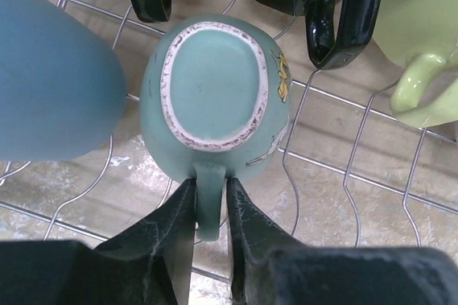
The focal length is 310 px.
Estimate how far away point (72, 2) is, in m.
0.224
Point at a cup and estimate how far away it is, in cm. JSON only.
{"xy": [428, 30], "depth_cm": 14.5}
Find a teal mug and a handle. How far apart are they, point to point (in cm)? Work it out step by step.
Teal mug: at (215, 96), depth ≈ 12.3 cm
Handle: at (330, 52), depth ≈ 13.9 cm
Gap across the image ≈ 5.5 cm
Depth gap = 13.9 − 12.3 = 1.6 cm
Straight-line distance = √(gap across the image² + depth gap²) = √(5.5² + 1.6²) = 5.7 cm
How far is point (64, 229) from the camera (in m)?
0.220
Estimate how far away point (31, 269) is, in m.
0.031
